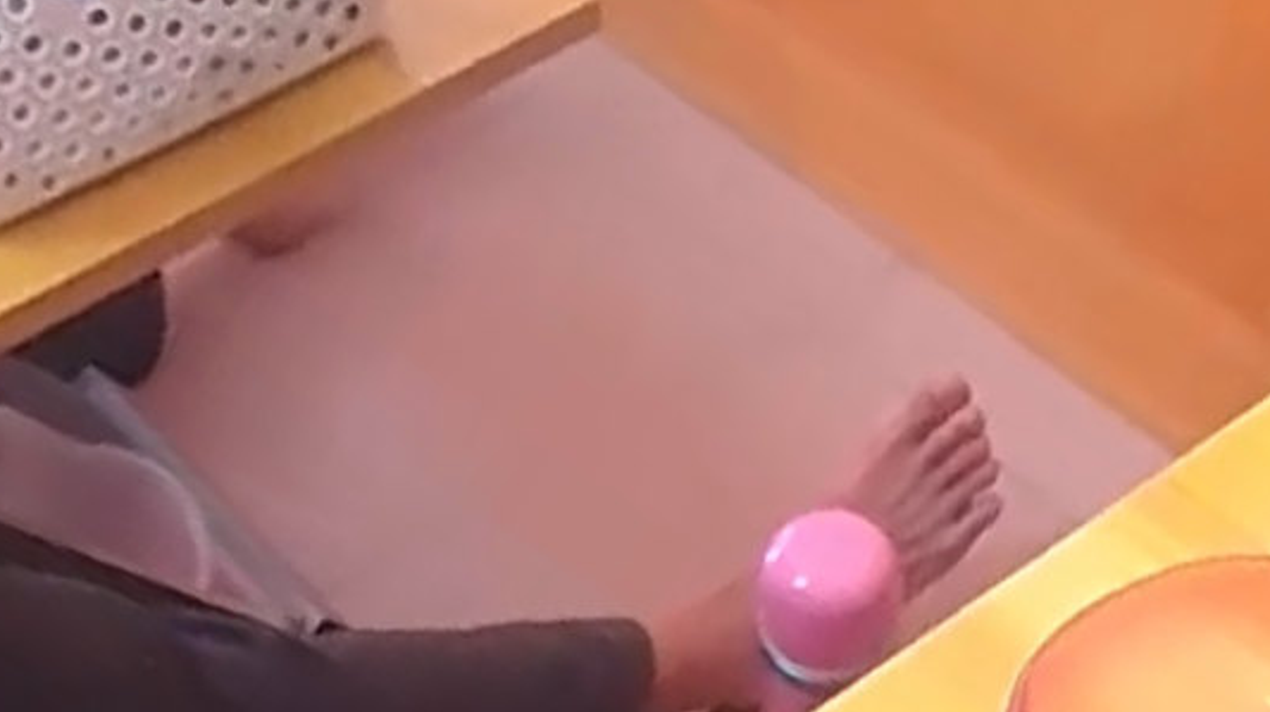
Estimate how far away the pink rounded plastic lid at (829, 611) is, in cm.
80.0
